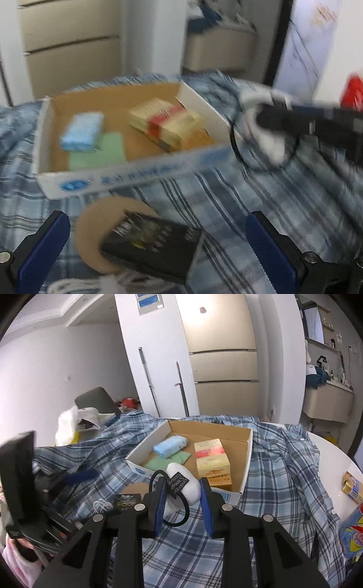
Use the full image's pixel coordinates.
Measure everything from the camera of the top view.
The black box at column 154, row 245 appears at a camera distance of 0.13 m.
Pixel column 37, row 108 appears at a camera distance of 0.31 m.
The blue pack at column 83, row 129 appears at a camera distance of 0.24 m.
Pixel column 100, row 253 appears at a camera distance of 0.12 m.
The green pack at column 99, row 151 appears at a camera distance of 0.25 m.
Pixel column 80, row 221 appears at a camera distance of 0.16 m.
